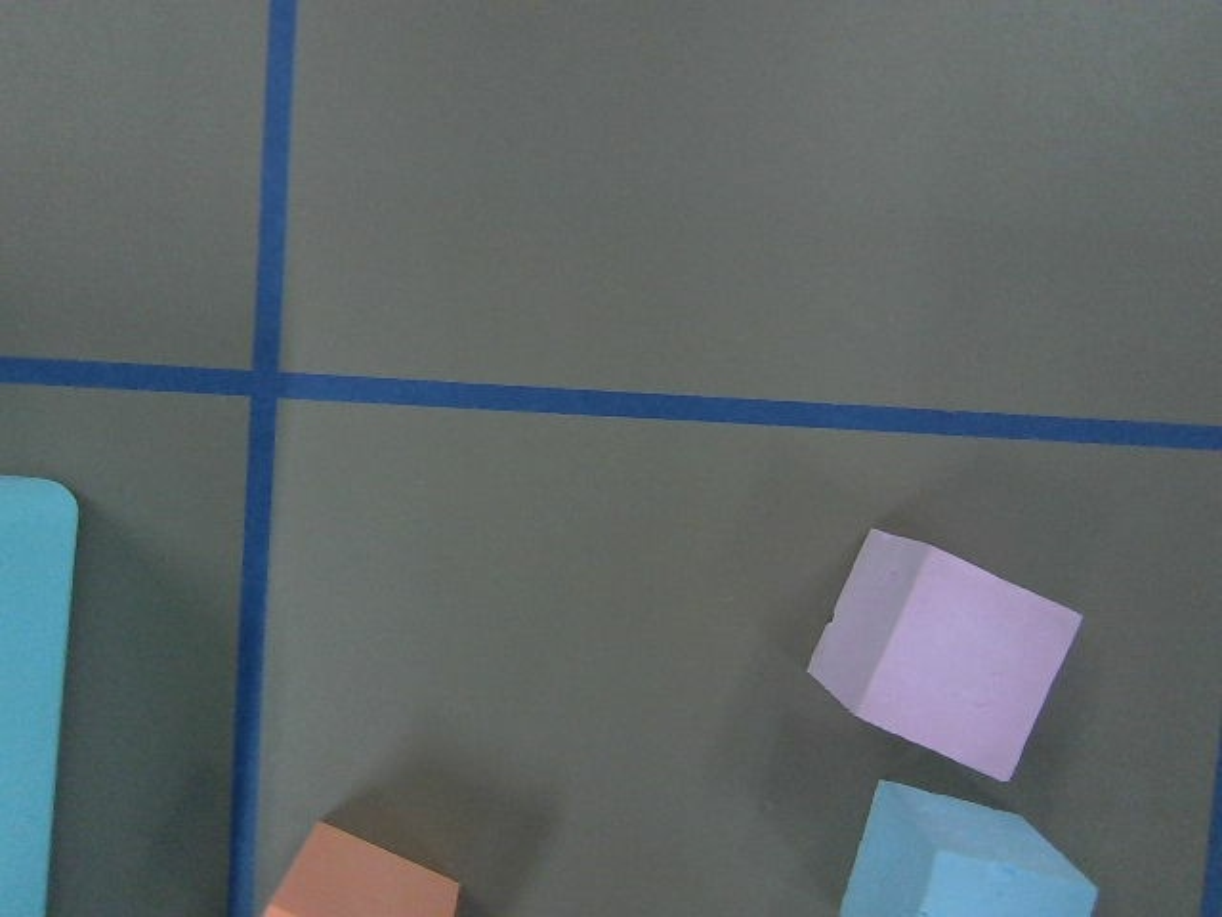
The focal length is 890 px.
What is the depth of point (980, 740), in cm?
29.1
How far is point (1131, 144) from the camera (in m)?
0.345
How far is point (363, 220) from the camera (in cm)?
33.0
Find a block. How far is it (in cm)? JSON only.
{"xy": [940, 650], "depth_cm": 29.0}
